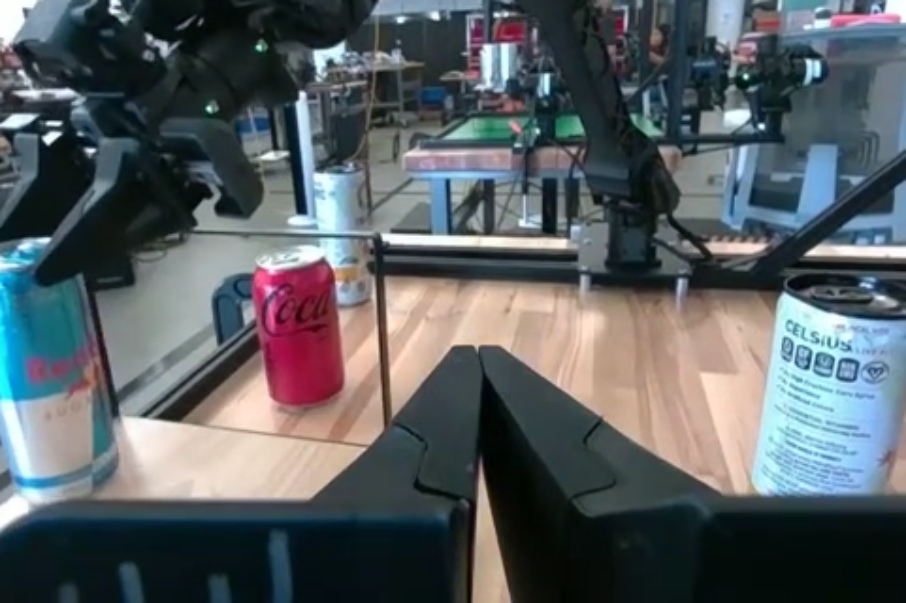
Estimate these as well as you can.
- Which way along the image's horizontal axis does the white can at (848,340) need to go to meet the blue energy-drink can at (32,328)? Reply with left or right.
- Left
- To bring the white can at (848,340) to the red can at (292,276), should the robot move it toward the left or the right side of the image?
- Left
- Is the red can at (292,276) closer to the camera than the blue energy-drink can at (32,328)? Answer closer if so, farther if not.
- Farther
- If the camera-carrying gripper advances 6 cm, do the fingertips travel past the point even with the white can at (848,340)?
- No
